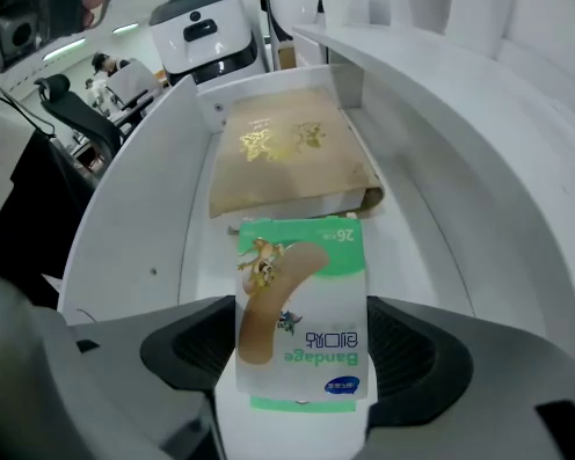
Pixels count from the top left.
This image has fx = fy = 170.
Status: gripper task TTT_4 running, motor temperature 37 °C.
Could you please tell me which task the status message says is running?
The status message says that task TTT_4 is running.
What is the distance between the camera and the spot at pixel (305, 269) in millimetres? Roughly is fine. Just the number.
84
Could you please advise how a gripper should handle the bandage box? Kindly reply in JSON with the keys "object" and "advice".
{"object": "bandage box", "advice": "Hold it gently by its opposite sides, using light pressure so the thin carton isn't crushed."}
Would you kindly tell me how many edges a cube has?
Twelve edges.
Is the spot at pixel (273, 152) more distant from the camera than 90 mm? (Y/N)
Y
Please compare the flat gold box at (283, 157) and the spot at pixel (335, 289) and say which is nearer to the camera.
spot at pixel (335, 289)
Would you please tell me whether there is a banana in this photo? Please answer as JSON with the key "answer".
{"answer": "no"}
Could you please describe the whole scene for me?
A gripper's dark, ridged fingers are at a green and white box of bandages in a white, tray-like compartment. Behind it lies a tan package with shiny gold markings. In the background there is a bright room with a black office chair, white equipment and a person.
